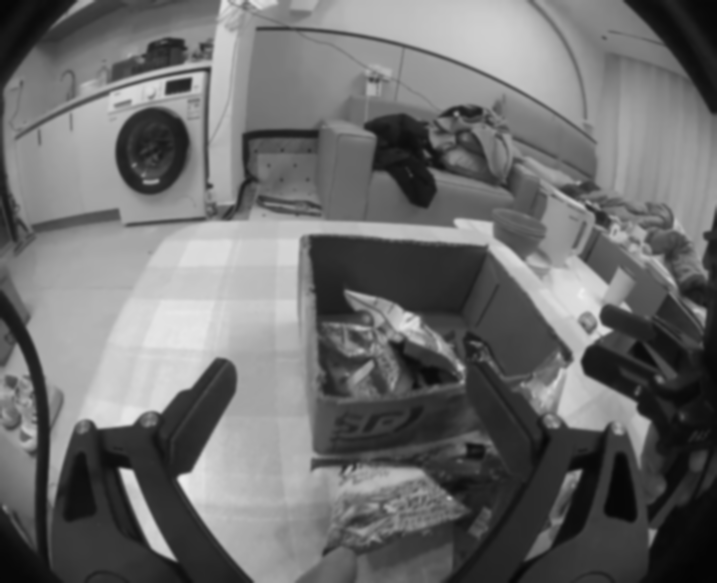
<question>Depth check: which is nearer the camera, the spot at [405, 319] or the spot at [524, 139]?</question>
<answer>The spot at [405, 319].</answer>
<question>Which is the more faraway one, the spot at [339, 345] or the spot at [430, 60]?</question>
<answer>The spot at [430, 60].</answer>
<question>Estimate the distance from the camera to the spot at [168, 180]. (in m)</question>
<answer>Approximately 1.547 meters.</answer>
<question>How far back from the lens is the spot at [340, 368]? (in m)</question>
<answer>Approximately 0.239 meters.</answer>
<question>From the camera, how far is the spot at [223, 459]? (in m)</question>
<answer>Approximately 0.213 meters.</answer>
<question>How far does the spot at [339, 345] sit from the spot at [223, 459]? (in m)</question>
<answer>Approximately 0.170 meters.</answer>
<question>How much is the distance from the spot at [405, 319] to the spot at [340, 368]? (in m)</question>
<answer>Approximately 0.074 meters.</answer>
